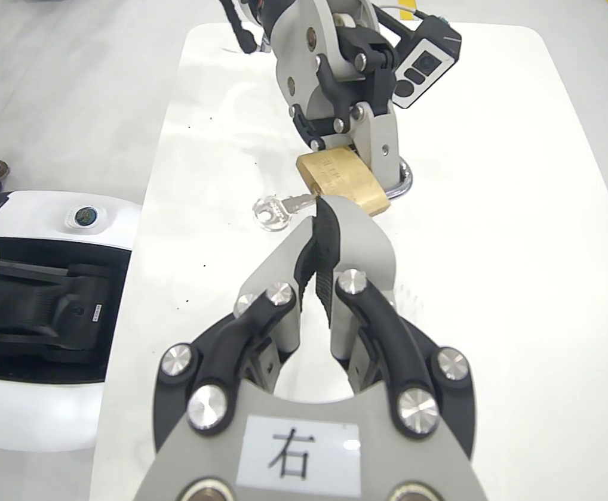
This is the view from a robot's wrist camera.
In this picture, how far from the camera is point <606, 379> in cm?

27.9

In this image, which is closer: point <564, 235> or point <575, 401>?

point <575, 401>

depth check: point <356, 154> vs point <72, 60>, which is farther

point <72, 60>

Give the depth of point <209, 90> relative to the camera. Give it in cm.

39.7

So how far is point <575, 401> from point <606, 379> in cm?

4.4

Let me know the depth of point <419, 107>. Give it in cm.

37.2

What's the distance between point <72, 60> and point <564, 235> in cm?

227.2

